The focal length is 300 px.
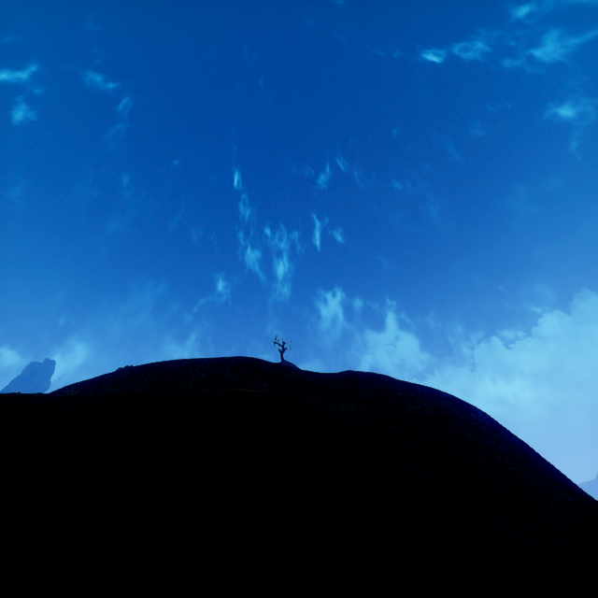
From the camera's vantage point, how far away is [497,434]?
4547 millimetres

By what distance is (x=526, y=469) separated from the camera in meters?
3.94

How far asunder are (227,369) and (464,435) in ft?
16.6

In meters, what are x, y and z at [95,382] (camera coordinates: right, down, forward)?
(-4.49, 1.85, 6.60)

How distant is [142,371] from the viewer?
6805 millimetres

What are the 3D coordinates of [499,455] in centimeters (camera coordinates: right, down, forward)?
(272, 212, 406)

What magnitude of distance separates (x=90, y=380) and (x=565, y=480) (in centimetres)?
896

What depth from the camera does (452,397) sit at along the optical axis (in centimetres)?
564

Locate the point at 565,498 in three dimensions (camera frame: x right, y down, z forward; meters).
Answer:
(3.25, 2.43, 3.64)

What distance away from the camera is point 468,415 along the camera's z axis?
4922mm

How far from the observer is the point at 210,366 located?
290 inches

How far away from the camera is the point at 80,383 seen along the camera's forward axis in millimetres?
6957

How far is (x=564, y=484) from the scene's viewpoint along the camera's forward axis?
3982mm

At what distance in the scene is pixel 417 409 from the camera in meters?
4.98
